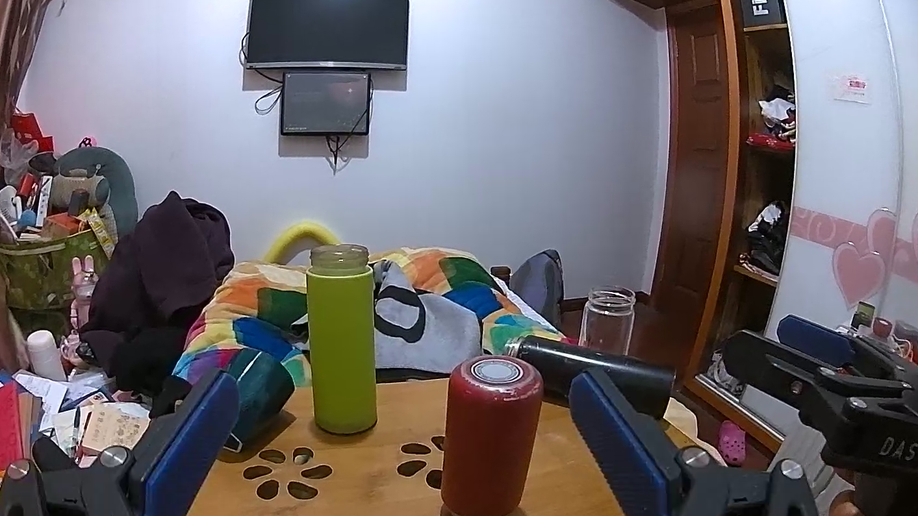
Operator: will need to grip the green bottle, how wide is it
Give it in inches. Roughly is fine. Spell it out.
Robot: Two inches.
